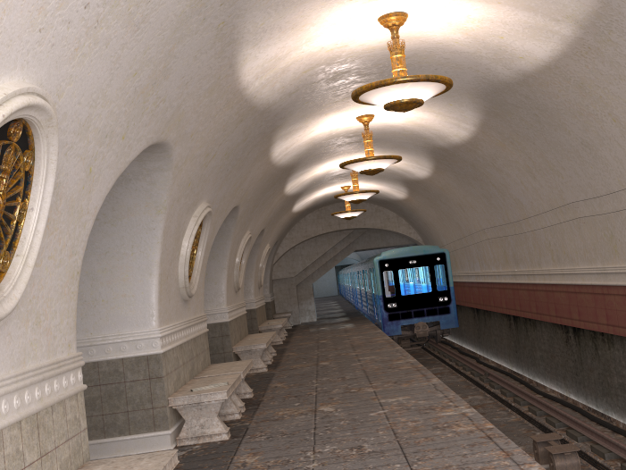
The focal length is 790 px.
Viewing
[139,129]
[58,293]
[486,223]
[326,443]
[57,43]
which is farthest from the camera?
[486,223]

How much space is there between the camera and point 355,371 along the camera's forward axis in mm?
12649

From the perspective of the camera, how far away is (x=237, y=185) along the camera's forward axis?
38.2ft

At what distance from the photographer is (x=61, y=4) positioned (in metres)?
3.86

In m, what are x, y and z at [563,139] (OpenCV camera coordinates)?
(3.21, -1.22, 9.92)

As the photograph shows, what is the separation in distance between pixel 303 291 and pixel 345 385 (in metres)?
18.1

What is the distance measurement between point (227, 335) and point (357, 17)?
7954 mm

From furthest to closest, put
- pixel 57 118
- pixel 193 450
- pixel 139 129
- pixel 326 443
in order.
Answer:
pixel 193 450, pixel 326 443, pixel 139 129, pixel 57 118

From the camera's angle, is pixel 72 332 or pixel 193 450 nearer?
pixel 72 332

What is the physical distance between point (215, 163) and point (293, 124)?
2.23 meters

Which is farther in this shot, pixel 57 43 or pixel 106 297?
pixel 106 297

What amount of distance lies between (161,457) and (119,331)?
320cm

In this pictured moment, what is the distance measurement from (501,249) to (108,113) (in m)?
12.3

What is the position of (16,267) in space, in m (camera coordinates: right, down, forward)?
(-1.56, 0.17, 4.30)

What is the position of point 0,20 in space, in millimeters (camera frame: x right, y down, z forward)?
(-1325, -914, 3446)

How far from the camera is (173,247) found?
8.89 metres

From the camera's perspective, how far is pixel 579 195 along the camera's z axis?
35.1 ft

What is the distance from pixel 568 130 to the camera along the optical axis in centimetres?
956

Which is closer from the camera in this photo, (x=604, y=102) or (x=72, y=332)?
(x=72, y=332)

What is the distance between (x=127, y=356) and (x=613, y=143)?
18.9 feet

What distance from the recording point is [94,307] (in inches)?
326

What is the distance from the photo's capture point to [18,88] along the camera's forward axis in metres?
3.74

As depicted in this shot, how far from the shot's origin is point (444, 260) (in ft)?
72.5
